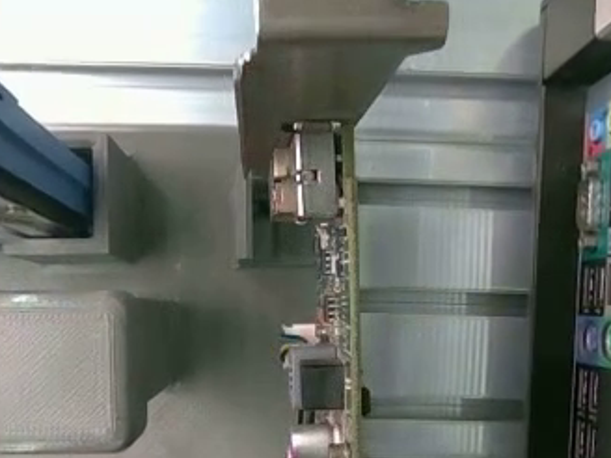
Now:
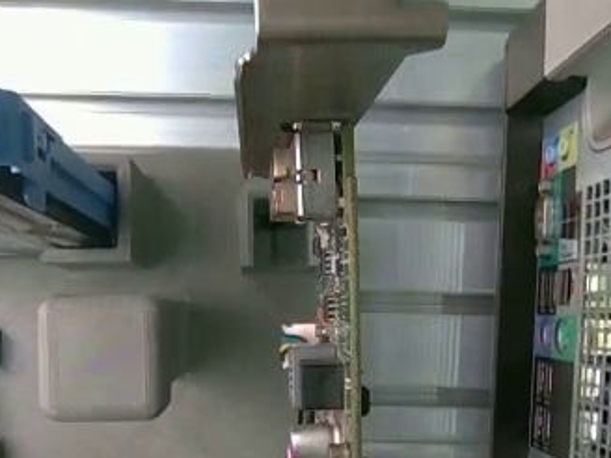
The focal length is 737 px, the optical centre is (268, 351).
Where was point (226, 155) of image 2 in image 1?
[221, 133]
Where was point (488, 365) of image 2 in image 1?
[521, 374]
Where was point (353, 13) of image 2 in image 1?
moved
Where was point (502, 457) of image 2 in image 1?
out of view
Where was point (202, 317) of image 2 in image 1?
[193, 319]
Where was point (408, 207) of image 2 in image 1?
[429, 193]
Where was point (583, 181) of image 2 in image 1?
out of view
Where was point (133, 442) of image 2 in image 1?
out of view
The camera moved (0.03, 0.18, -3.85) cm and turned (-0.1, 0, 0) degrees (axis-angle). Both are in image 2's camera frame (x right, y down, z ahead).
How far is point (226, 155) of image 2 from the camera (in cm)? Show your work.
In image 1: (221, 133)
Lens distortion: small
With the camera's turn undone = (221, 133) rotated by (0.1, 0, 0) degrees = (221, 132)
Disparity in y = 132 - 155 = -23 px
Pixels from centre = 132 - 351 = -219 px
Depth = (focal length × move down - pixels from centre × move ahead) / disparity = (737 × 0.18 - (-219) × (-3.85)) / (-23) = (132.66 - 843.15) / (-23) = -710.49 / (-23) = 30.9 cm
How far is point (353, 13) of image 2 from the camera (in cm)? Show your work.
In image 1: it moved, so can't triangulate
Estimated depth ≈ 9.4 cm
